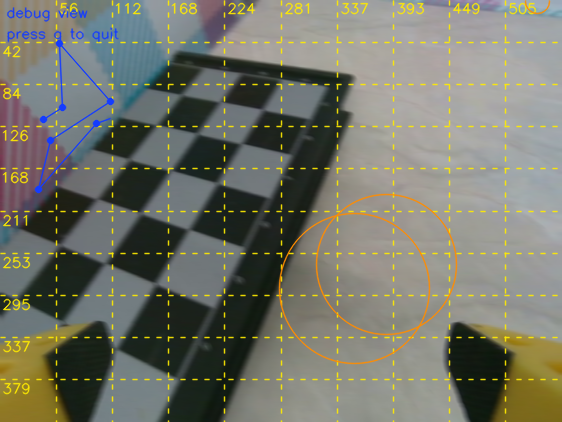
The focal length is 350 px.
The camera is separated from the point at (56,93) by 0.319m.
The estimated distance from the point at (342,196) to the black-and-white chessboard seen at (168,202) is 0.133m.
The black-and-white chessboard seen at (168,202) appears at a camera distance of 0.238m.
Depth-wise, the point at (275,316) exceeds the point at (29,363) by 0.159m.
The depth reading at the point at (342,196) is 0.274m.
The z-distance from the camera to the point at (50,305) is 0.204m.
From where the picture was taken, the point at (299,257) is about 0.248m away.
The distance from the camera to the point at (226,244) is 0.214m.
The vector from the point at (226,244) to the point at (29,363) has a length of 0.148m.
